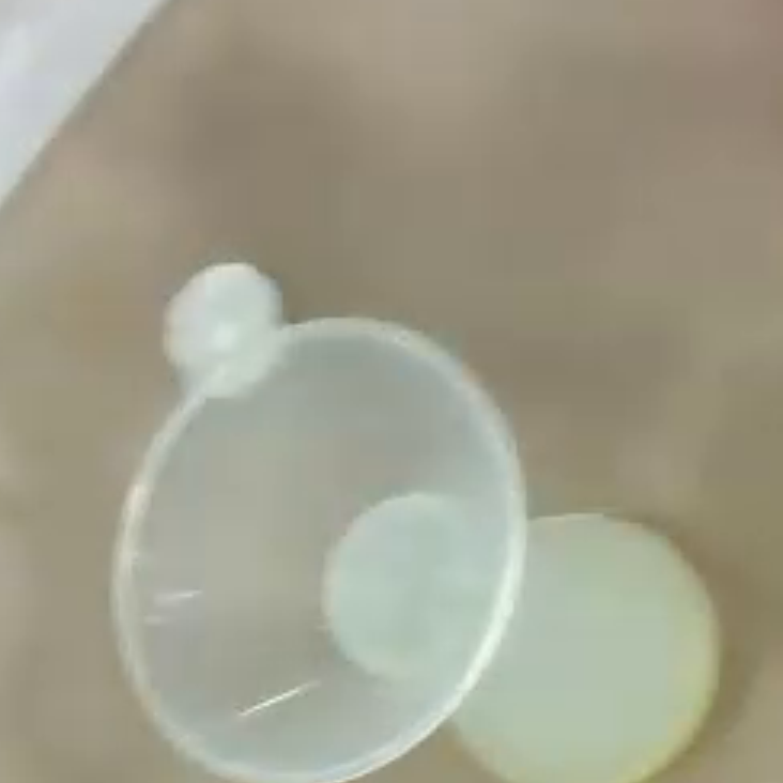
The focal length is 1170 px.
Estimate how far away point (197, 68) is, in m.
0.572
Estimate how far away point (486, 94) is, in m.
0.502
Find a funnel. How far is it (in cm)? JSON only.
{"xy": [338, 585], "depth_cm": 29.1}
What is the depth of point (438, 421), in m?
0.252
